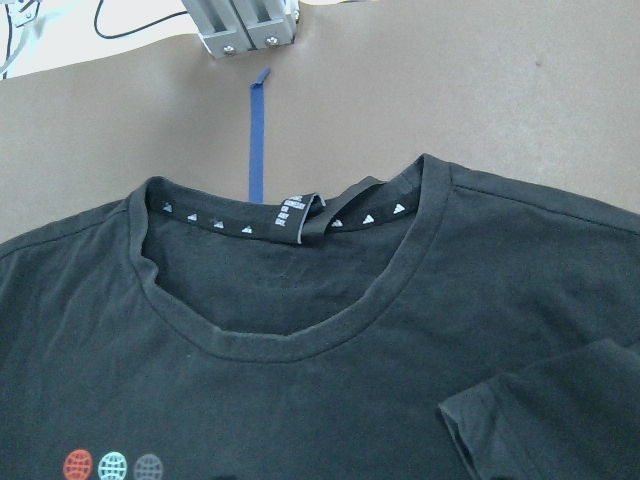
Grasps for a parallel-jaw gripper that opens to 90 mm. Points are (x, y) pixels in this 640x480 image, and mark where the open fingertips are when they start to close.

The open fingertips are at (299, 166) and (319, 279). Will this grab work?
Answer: Yes

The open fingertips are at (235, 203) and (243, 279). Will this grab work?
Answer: No

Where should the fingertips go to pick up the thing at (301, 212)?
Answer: [[317, 182], [331, 255]]

